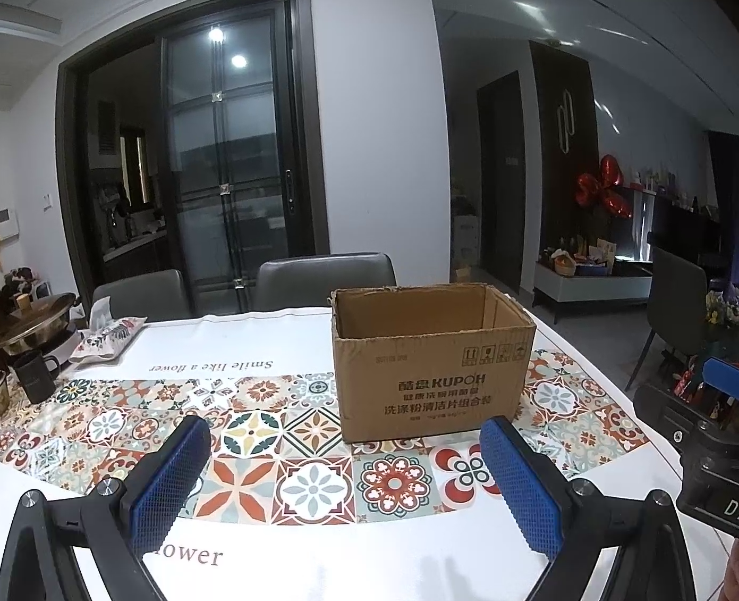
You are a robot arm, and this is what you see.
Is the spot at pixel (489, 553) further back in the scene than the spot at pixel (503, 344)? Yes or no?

no

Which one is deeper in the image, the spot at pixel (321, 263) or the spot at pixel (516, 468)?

spot at pixel (321, 263)

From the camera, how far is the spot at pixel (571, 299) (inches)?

85.9

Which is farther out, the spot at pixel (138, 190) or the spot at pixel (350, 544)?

spot at pixel (138, 190)

